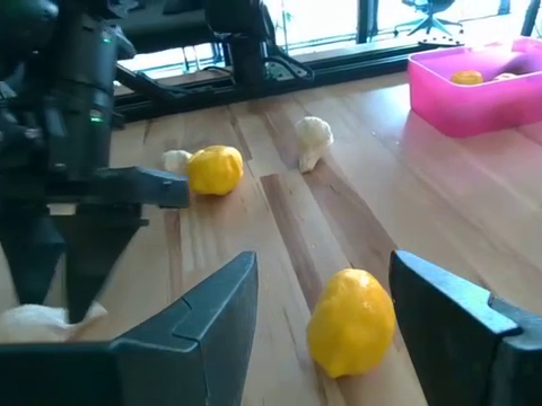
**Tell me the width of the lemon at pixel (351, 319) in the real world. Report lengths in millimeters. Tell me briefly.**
The lemon at pixel (351, 319): about 48 mm.

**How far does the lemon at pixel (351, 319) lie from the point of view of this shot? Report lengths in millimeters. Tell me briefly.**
Depth: 205 mm.

